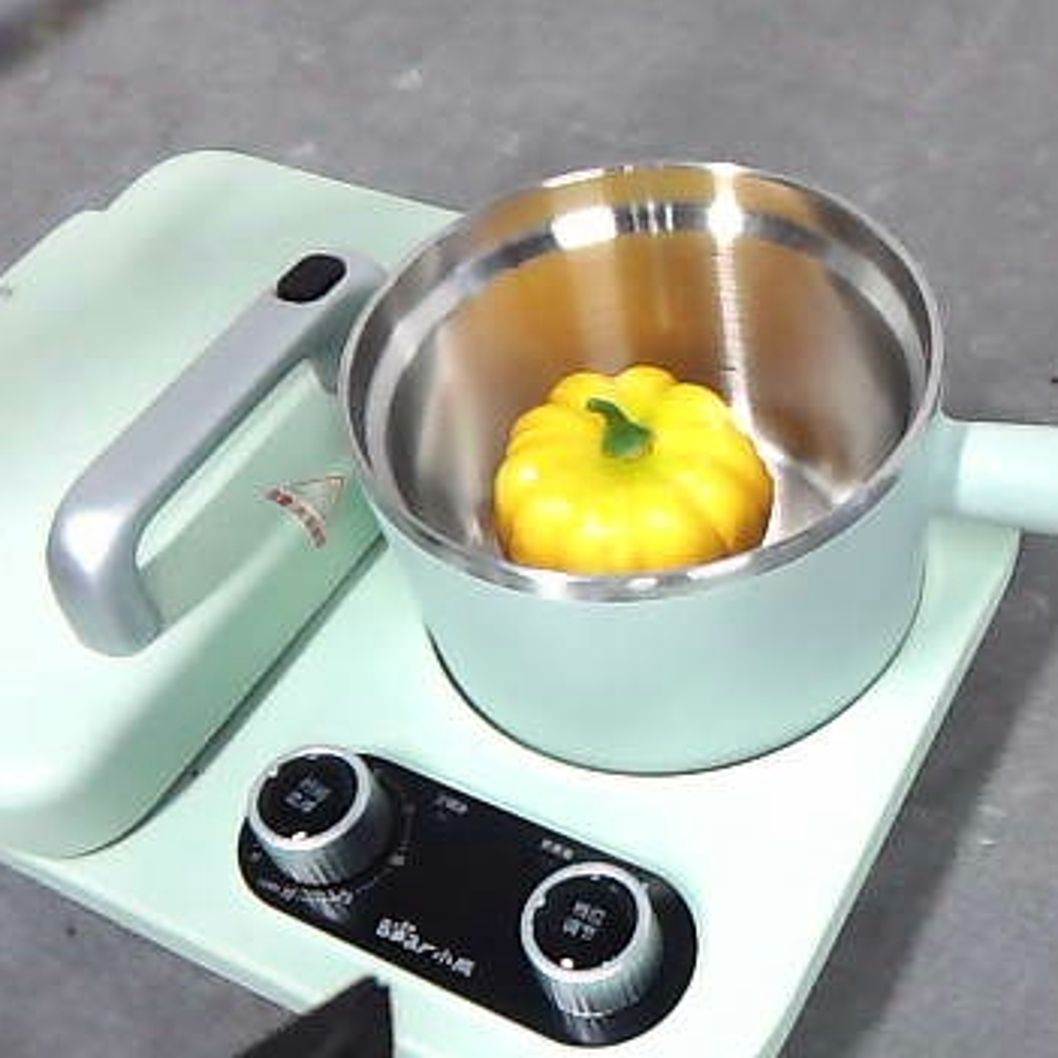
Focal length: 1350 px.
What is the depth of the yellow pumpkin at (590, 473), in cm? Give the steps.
Physical size ~ 7.6 cm
Endpoints: (496, 479), (764, 463)
Size in pixels = sqrt((764 - 496)**2 + (479 - 463)**2) = 268 px
Depth = focal length * physical size / size in pixels = 1350 * 7.6 / 268 = 38.3 cm
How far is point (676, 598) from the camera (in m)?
0.31
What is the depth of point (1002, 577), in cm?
41.4
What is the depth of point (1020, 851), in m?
0.42
